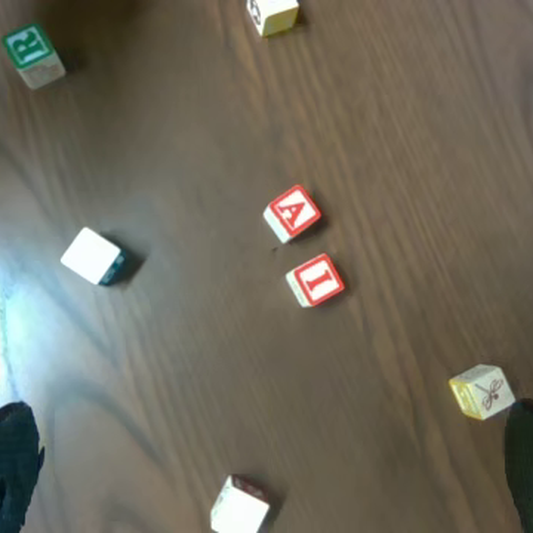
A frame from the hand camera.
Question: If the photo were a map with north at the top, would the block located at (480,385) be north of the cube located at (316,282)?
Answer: No

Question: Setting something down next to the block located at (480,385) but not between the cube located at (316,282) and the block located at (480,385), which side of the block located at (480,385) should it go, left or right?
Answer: Right

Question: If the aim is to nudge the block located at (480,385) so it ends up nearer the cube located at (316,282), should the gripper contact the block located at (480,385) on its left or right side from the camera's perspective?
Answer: Right

